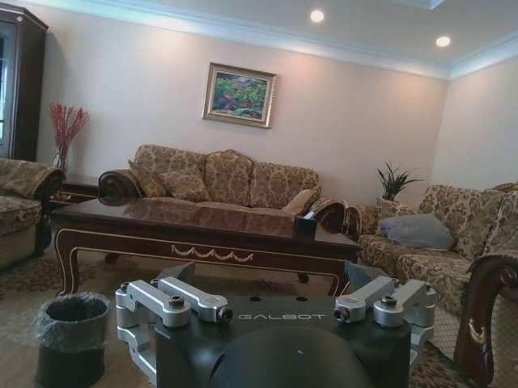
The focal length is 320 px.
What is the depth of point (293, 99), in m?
3.774
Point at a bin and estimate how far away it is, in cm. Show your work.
Position in the image: (71, 340)
Opposite edges: (38, 339), (105, 340)
Size in the image = √((105 − 38)² + (340 − 339)²) = 67 px
Actual size ≈ 21.3 cm
Depth = focal length × actual size / size in the image = 320 × 21.3 / 67 = 101.7 cm
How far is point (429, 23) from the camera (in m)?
3.116
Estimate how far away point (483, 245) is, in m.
2.143
